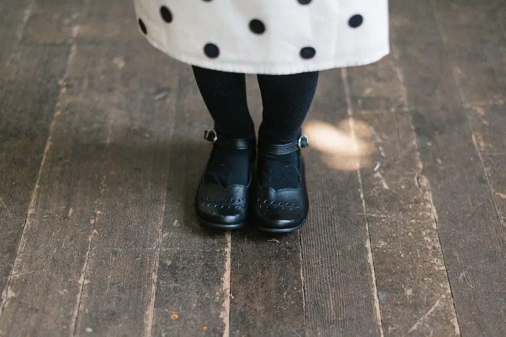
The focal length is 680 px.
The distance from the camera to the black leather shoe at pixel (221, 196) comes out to eighty-nine centimetres.
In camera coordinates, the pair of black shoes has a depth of ninety centimetres.
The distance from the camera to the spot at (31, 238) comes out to eighty-nine centimetres.
